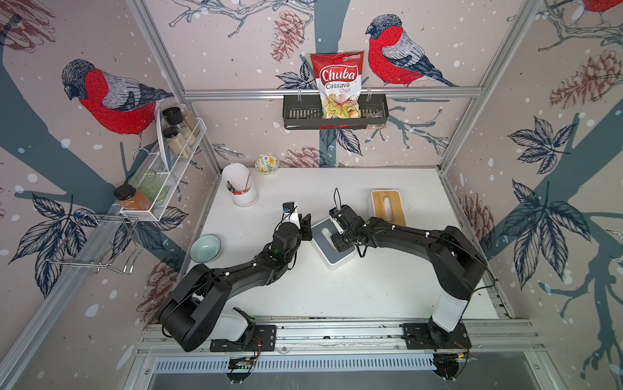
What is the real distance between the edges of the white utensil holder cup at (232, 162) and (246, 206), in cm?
20.2
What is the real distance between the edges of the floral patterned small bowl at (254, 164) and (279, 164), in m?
0.125
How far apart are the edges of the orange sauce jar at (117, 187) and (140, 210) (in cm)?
7.8
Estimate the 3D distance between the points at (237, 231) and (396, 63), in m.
0.924
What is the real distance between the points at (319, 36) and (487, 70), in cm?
64.6
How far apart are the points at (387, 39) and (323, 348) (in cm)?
105.2
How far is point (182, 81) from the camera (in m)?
0.906
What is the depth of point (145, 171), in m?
0.724
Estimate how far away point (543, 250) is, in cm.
72.4
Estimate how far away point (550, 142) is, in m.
0.692
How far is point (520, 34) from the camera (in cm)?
77.9
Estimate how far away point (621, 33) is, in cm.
53.0
